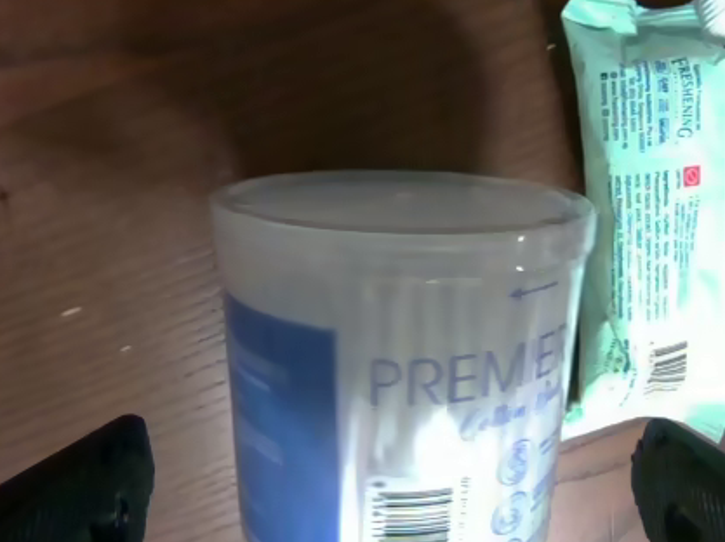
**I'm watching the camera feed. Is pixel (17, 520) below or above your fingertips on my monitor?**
below

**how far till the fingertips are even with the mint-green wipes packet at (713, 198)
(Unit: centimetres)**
6.5 cm

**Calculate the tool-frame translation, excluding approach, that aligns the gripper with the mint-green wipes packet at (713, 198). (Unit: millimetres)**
82 mm right and 20 mm up

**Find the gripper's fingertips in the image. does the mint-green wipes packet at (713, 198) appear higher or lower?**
higher

